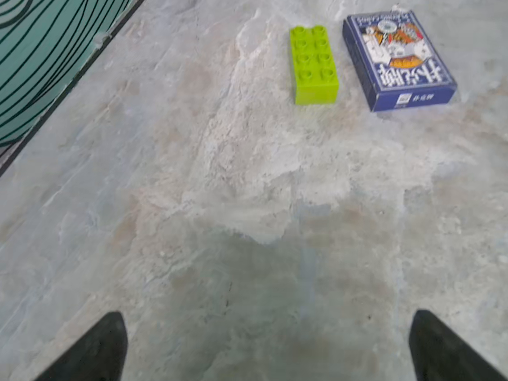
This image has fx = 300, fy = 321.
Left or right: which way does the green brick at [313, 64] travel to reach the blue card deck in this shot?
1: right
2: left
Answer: 1
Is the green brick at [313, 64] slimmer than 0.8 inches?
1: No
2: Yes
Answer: 1
